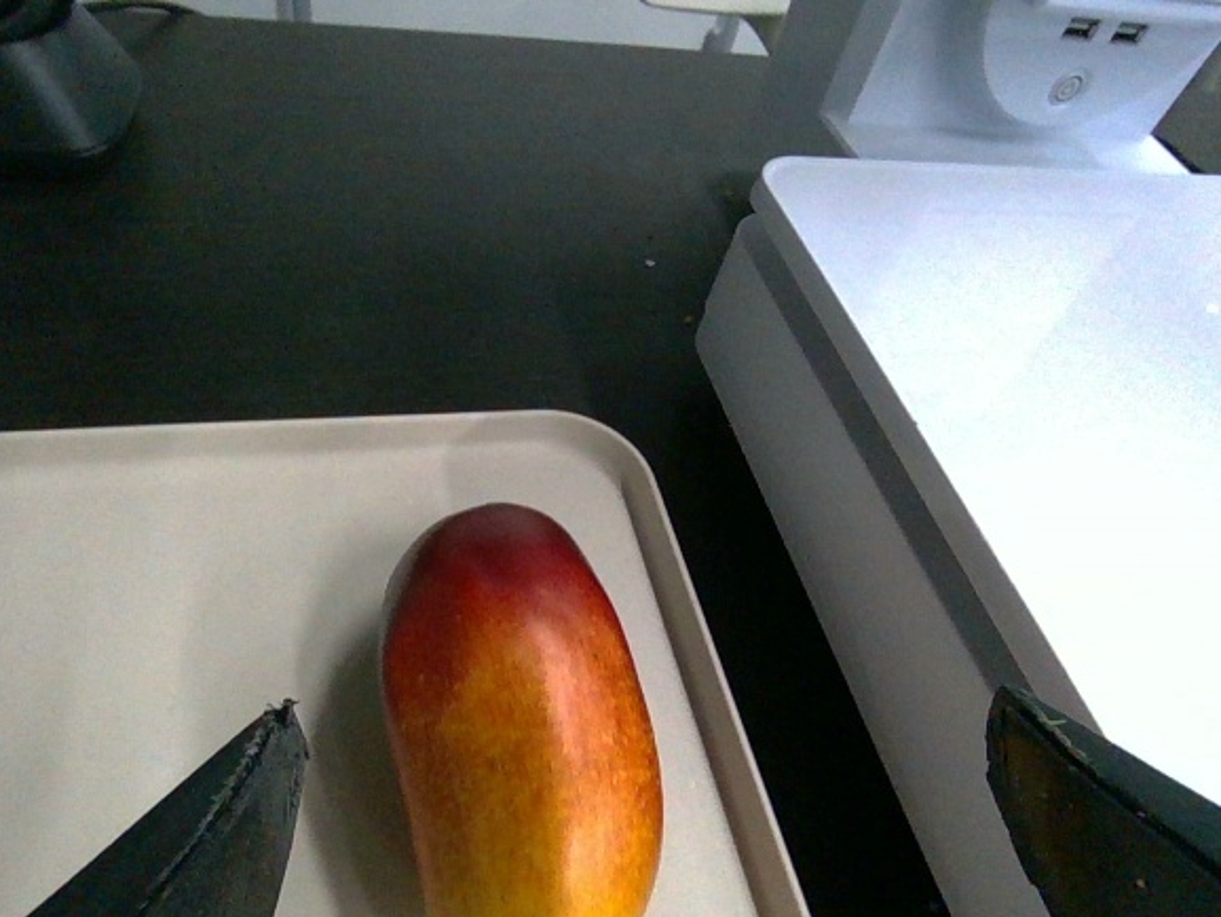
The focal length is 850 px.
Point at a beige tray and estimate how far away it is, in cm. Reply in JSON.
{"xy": [62, 594], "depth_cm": 23.7}
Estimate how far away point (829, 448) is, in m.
0.236
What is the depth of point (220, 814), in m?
0.079
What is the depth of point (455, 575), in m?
0.191
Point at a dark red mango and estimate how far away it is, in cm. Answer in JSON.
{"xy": [520, 753], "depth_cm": 17.0}
